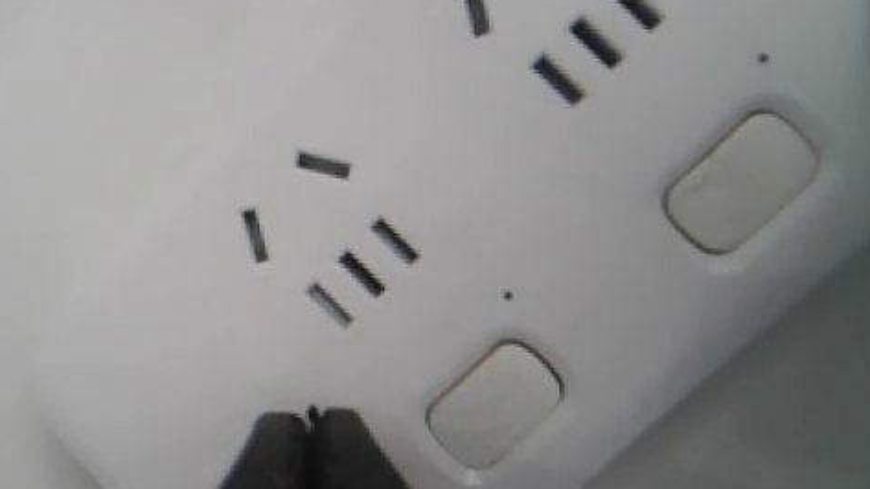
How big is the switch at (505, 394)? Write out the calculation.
Real size ≈ 1.7 cm
Edges: (448, 452), (542, 358)
Size in the image = sqrt((542 - 448)^2 + (452 - 358)^2) = 133 px
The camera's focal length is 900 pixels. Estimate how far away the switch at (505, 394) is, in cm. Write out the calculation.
Depth = focal length * real size / size in the image = 900 * 1.7 / 133 = 11.5 cm
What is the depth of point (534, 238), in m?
0.11
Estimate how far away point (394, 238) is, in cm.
11.7
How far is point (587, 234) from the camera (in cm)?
11.3
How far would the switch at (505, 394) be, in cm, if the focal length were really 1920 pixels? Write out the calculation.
Depth = focal length * real size / size in the image = 1920 * 1.7 / 133 = 24.5 cm
